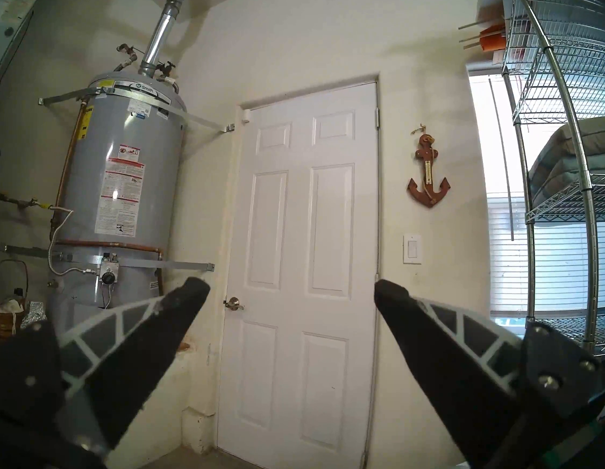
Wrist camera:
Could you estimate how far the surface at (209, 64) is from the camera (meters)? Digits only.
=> 1.78
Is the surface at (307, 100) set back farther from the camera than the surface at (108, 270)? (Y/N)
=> Y
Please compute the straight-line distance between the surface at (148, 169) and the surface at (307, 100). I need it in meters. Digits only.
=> 0.95
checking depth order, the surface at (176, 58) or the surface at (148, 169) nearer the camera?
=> surface at (148, 169)
